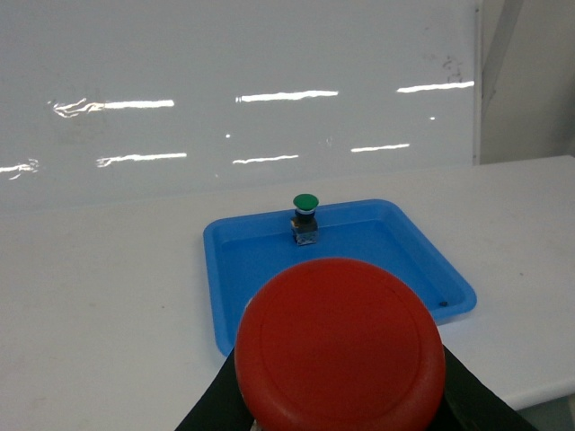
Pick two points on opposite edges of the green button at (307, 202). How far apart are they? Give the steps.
Physical span ≈ 3.7 cm
Edge pixels: (293, 202), (318, 202)
Span in the image = 318 − 293 = 25 px
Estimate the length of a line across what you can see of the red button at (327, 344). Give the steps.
Physical span ≈ 3.9 cm
Edge pixels: (236, 344), (441, 344)
Span in the image = 441 − 236 = 205 px
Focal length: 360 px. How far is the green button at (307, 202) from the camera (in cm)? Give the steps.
Distance = focal length × physical span / span in the image = 360 × 3.7 / 25 = 53.3 cm
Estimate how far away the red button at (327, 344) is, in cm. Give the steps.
Distance = focal length × physical span / span in the image = 360 × 3.9 / 205 = 6.8 cm
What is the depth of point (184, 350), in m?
0.414
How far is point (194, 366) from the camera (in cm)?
39.9
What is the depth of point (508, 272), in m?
0.544
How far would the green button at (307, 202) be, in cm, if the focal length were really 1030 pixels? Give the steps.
Distance = focal length × physical span / span in the image = 1030 × 3.7 / 25 = 152.4 cm
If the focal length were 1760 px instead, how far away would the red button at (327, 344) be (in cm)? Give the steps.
Distance = focal length × physical span / span in the image = 1760 × 3.9 / 205 = 33.5 cm
